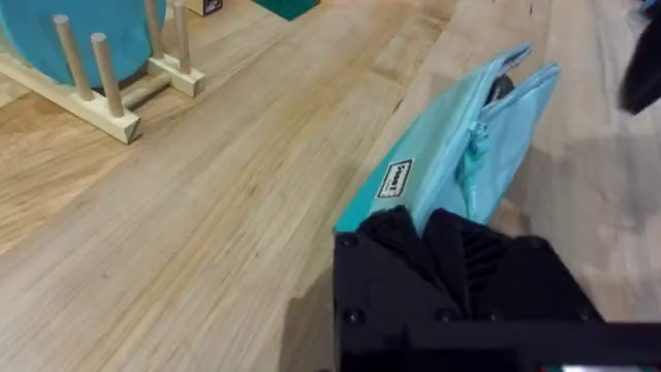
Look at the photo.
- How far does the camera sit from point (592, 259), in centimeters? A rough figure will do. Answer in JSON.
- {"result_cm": 30}
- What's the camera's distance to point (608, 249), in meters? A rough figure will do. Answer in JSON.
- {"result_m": 0.31}
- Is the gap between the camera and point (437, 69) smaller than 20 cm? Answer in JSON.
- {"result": false}
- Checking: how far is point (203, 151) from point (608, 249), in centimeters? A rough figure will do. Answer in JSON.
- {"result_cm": 33}
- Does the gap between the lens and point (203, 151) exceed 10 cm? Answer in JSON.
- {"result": true}
